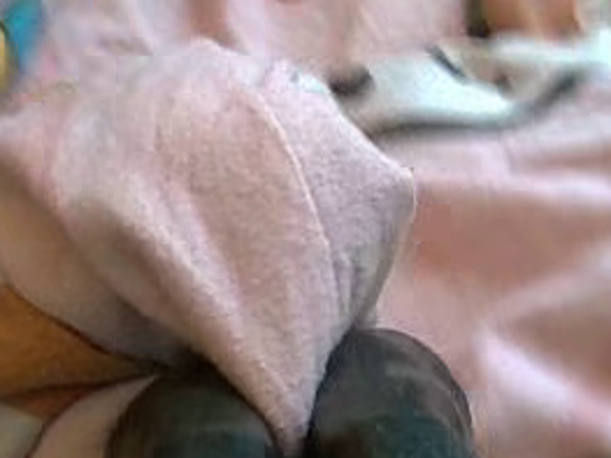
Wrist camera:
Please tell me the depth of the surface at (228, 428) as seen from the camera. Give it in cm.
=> 7.0 cm
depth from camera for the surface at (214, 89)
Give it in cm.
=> 9.4 cm
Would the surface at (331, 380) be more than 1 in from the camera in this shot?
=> yes
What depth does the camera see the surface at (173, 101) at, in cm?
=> 9.4 cm
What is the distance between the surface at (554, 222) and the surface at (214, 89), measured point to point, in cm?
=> 21.6 cm
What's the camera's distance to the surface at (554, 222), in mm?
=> 292 mm
